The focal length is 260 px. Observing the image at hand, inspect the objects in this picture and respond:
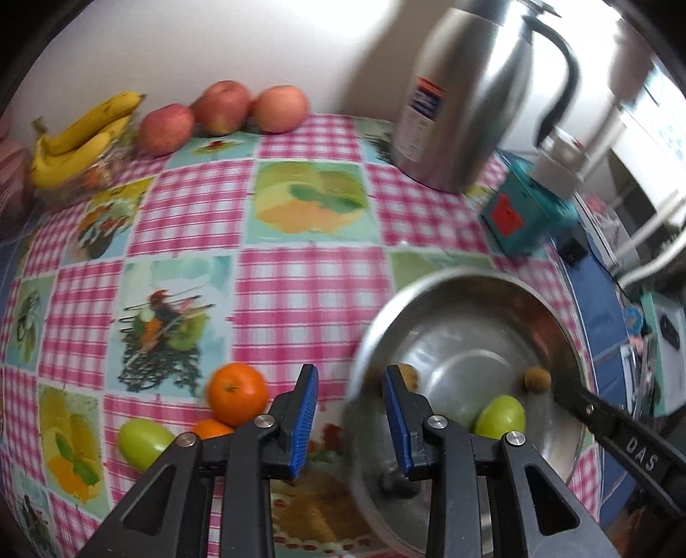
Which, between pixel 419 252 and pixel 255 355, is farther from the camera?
pixel 419 252

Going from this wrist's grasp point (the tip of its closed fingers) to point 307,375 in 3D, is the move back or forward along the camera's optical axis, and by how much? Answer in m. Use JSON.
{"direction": "back", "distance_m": 0.028}

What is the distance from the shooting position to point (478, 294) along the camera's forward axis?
0.203 m

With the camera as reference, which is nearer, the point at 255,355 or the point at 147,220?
the point at 255,355

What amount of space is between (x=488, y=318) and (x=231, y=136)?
371mm

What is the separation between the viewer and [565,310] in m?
0.244

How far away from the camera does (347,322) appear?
19.6 cm

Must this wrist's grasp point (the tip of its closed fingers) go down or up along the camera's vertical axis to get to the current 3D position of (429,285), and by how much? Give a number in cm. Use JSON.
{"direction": "up", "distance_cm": 4.7}

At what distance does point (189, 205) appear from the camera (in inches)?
8.46

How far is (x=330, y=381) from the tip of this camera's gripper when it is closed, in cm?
5.2

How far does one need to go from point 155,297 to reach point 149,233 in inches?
2.88

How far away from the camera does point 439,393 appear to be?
0.604 ft

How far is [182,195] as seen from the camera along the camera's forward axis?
21.9cm

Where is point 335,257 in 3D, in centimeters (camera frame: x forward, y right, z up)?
(21.6, -1.0, 3.7)

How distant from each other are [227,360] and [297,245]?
0.108 m

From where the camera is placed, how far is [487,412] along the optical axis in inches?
6.33

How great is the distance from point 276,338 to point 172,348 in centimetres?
8.4

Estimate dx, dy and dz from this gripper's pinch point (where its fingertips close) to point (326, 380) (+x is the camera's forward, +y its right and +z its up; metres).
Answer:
(0.046, -0.015, -0.019)

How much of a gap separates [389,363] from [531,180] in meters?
0.219

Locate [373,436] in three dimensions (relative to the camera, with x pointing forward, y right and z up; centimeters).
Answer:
(15.7, 1.7, -8.8)

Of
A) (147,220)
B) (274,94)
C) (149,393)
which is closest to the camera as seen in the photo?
(149,393)

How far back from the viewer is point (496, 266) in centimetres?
24.7

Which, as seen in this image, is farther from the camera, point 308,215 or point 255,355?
point 308,215

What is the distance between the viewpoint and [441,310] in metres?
0.200

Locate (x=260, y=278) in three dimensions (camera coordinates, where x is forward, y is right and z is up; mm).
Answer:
(199, -68, 19)

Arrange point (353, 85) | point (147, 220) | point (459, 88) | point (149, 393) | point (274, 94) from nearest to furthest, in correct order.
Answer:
point (149, 393), point (459, 88), point (147, 220), point (274, 94), point (353, 85)

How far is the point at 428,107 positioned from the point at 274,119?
181 millimetres
